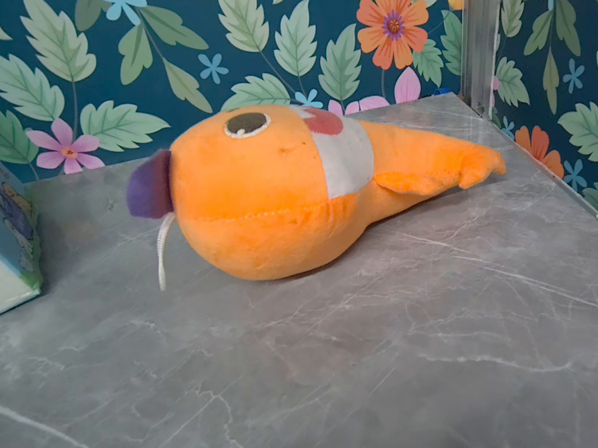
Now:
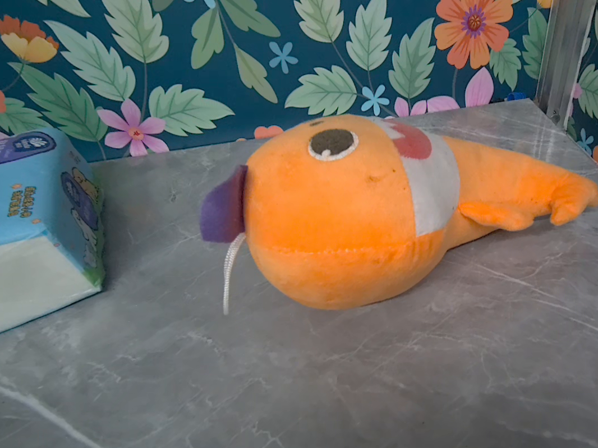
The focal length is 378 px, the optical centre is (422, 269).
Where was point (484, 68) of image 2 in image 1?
[409, 67]
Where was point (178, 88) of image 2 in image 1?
[109, 104]
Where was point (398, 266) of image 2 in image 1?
[315, 226]
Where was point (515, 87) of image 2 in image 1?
[440, 84]
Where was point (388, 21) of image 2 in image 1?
[312, 28]
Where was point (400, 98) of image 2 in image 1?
[333, 100]
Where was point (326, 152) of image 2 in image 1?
[240, 131]
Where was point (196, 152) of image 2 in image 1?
[133, 164]
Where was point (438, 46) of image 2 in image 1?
[363, 49]
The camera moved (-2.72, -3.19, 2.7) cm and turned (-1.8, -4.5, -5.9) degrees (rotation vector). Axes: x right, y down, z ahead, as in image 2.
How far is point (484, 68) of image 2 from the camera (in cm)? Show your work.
Same point in image 1: (409, 67)
Lens distortion: small, but non-square pixels can throw off triangulation
Depth ~ 44.4 cm
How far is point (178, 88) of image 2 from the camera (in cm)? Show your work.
Same point in image 1: (109, 104)
Lens distortion: small, but non-square pixels can throw off triangulation
Depth ~ 38.2 cm
